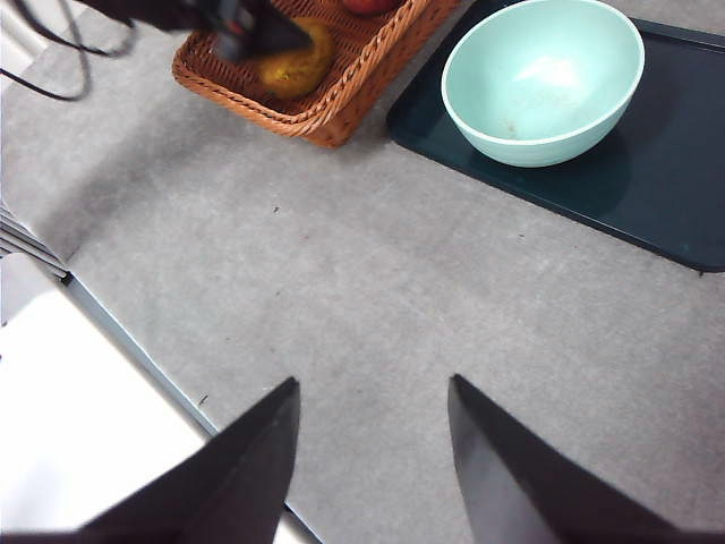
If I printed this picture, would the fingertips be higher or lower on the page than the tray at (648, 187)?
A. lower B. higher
A
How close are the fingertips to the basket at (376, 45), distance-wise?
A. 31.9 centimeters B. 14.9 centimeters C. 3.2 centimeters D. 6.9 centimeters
A
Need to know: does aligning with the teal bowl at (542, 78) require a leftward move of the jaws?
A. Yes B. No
B
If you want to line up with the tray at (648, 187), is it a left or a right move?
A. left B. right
B
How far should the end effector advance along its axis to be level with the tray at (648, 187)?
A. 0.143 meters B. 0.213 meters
B
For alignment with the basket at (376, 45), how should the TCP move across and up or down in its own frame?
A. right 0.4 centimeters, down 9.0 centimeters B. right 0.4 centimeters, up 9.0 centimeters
B
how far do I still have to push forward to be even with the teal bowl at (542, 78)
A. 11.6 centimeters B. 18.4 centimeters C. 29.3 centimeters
C
